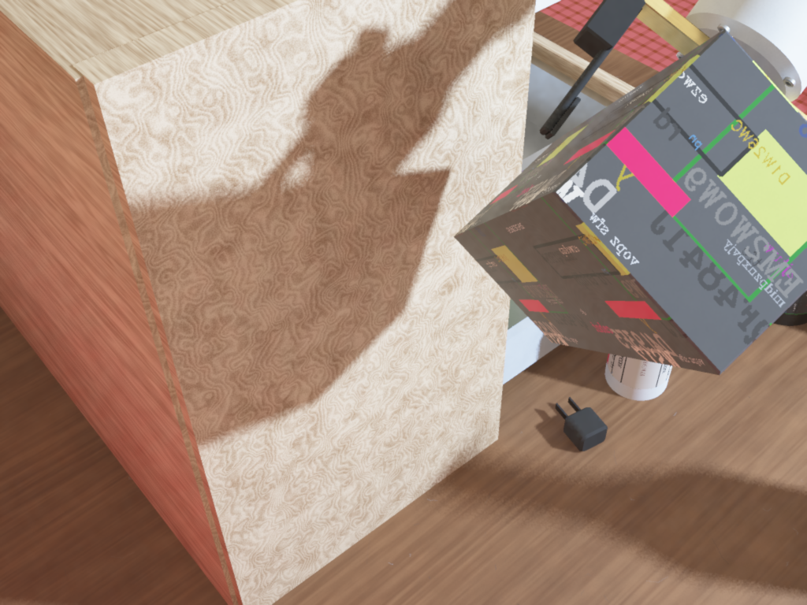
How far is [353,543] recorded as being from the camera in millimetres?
727

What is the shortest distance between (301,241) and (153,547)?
34.1cm

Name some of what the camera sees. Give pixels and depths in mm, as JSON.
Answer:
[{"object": "plug", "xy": [583, 426], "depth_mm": 772}]

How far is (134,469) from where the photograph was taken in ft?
2.418

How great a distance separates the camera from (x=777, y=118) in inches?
11.89

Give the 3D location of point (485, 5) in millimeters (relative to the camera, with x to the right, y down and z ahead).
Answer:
(41, -148, 489)

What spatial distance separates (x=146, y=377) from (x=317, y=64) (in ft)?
0.672

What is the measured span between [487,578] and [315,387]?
0.226 meters

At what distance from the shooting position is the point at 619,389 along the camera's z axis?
816 millimetres

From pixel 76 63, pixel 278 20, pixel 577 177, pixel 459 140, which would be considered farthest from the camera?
pixel 459 140

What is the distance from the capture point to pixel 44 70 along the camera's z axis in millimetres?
401

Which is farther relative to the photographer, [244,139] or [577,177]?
[244,139]

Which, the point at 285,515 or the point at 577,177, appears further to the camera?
the point at 285,515

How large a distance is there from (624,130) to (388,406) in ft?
1.238

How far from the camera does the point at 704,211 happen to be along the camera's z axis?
30.0 cm

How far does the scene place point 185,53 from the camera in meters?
0.389

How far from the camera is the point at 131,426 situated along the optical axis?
656 millimetres

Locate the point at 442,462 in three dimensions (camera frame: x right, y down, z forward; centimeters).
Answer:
(3.0, 12.1, 74.8)
